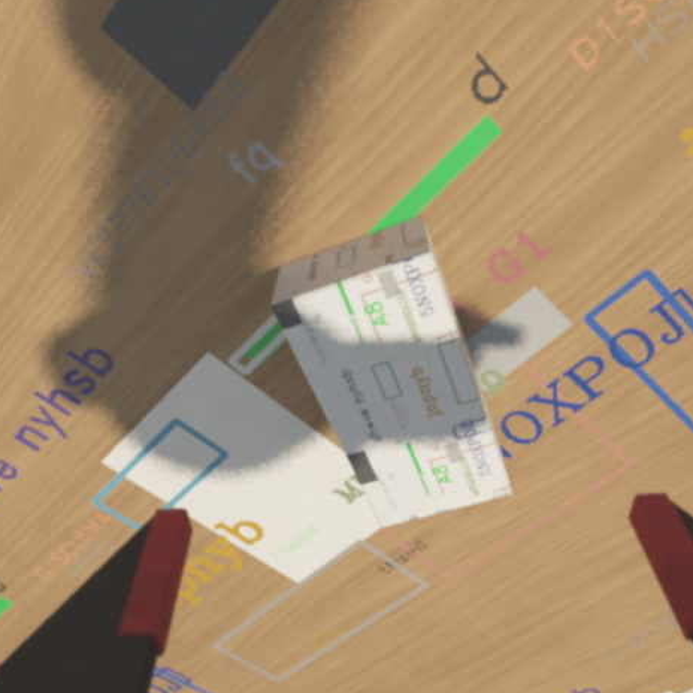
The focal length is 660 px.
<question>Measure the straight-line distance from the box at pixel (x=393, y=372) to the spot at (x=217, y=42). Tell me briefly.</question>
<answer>The distance separating the box at pixel (x=393, y=372) and the spot at (x=217, y=42) is roughly 103 millimetres.</answer>
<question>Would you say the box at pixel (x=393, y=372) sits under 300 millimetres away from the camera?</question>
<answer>Yep.</answer>
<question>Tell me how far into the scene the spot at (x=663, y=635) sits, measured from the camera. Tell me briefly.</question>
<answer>From the viewpoint of this photo, the spot at (x=663, y=635) is 305 millimetres away.</answer>
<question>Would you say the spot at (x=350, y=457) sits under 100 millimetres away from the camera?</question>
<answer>Nope.</answer>
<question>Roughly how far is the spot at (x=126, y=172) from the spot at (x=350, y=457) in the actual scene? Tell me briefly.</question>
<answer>The straight-line distance between the spot at (x=126, y=172) and the spot at (x=350, y=457) is 112 millimetres.</answer>
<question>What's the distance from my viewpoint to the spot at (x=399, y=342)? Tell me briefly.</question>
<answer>The z-distance from the camera to the spot at (x=399, y=342) is 193 millimetres.</answer>
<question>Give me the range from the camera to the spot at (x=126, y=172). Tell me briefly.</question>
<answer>Looking through the camera, the spot at (x=126, y=172) is about 198 millimetres away.</answer>
